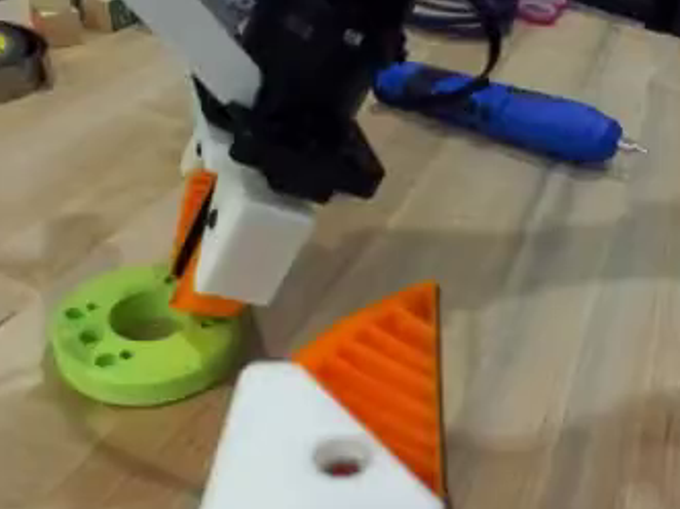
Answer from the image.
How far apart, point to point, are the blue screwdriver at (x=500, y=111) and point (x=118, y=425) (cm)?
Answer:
Approximately 37.0 centimeters
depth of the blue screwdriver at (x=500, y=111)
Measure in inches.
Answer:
Approximately 22.7 inches
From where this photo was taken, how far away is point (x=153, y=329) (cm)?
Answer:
Approximately 40.3 centimeters
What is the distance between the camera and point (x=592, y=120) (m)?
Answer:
Approximately 0.555 meters
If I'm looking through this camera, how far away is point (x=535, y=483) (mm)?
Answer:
Approximately 335 millimeters
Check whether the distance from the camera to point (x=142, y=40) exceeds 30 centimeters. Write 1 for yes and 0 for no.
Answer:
1
